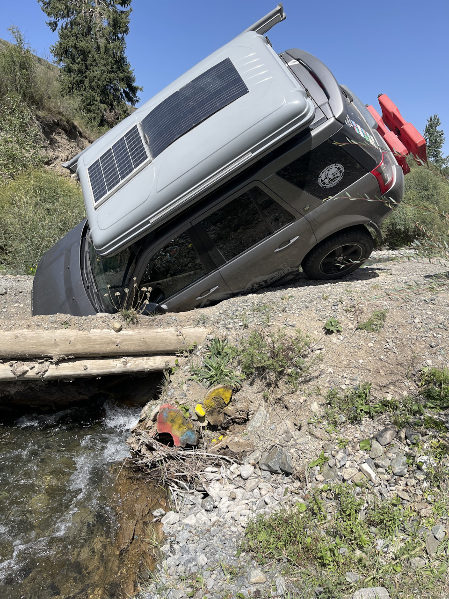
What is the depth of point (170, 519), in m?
3.375
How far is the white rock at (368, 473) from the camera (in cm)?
307.4
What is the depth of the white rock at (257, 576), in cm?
264.3
